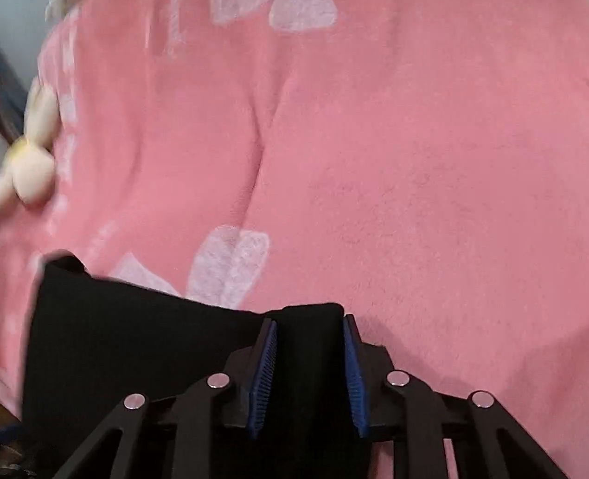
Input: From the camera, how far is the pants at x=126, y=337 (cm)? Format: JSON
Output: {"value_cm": 13.7}
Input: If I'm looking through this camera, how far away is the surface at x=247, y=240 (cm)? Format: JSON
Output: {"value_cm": 23.0}
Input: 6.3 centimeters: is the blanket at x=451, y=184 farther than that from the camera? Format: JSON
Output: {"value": true}
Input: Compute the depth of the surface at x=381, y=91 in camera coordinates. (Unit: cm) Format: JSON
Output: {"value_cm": 25.8}
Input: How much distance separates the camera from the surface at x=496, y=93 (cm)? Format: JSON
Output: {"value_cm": 18.7}
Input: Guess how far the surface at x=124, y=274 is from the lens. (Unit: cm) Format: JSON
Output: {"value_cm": 24.6}
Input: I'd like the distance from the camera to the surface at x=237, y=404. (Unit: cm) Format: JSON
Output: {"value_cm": 7.1}
